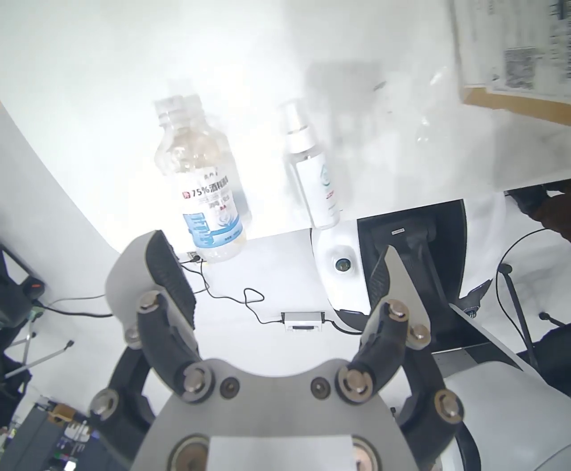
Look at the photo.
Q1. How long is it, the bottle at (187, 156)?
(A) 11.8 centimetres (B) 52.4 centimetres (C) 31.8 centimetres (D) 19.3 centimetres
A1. (D)

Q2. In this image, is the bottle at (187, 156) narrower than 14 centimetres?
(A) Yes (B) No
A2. (A)

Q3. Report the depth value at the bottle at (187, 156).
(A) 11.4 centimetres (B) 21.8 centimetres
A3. (B)

